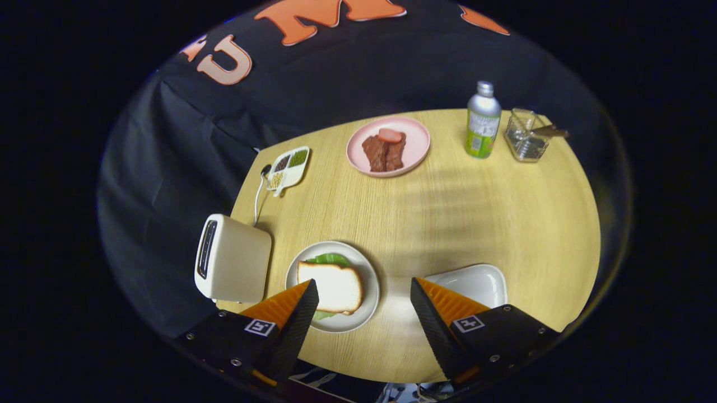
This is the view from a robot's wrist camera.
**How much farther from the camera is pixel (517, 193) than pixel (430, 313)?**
18.6 cm

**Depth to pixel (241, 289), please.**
30.6 cm

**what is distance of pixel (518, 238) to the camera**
23.8 cm

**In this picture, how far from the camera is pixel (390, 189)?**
38.3 cm

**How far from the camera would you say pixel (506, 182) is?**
29.3 cm

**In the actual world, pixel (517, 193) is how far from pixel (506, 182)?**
3.8 cm

